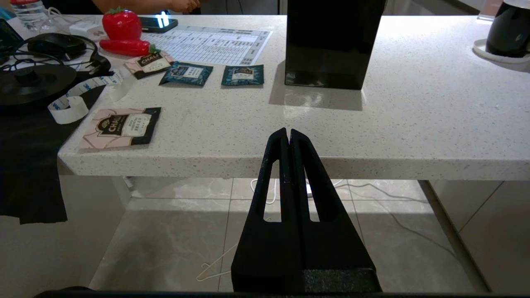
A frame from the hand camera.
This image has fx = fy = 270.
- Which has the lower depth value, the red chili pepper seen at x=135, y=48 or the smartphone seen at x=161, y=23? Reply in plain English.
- Going with the red chili pepper.
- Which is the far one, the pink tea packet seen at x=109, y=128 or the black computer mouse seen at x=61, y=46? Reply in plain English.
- the black computer mouse
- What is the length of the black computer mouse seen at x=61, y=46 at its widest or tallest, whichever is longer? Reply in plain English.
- It comes to about 11.4 centimeters.
